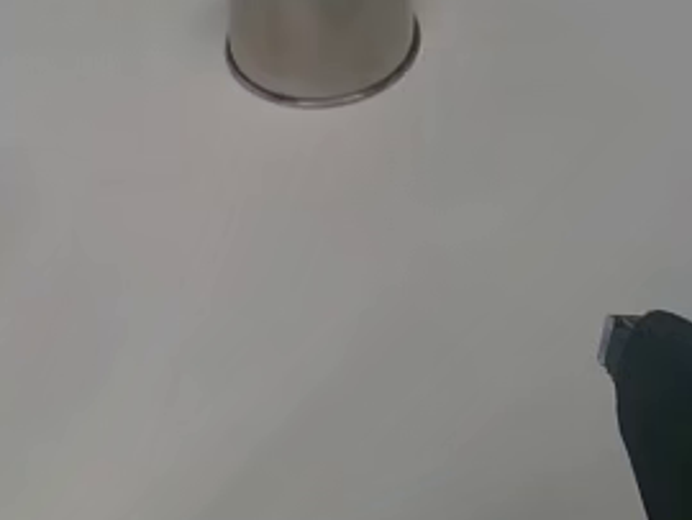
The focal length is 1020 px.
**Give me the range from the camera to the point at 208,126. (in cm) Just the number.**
29.9

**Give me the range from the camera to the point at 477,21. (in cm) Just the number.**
32.0

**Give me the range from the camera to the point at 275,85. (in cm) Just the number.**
30.3

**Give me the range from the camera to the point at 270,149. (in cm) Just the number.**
29.2

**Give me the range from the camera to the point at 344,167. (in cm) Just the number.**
28.7

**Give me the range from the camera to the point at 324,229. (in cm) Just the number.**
27.5

